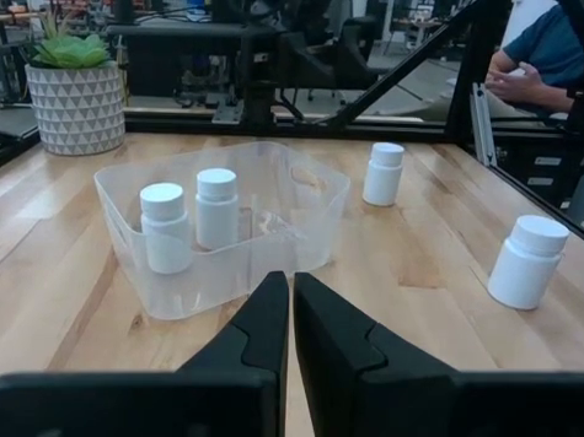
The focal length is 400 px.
[request] Someone behind the camera has a finger on the bottle seen at (x=530, y=254). Should I tell them to slide it right or left to reach the white cap seen at (x=161, y=198)?
1: left
2: right
[reply] 1
[request] In a mirror-image copy of this picture, where would the bottle seen at (x=530, y=254) be relative to the white cap seen at (x=161, y=198): left or right?
1: left
2: right
[reply] 1
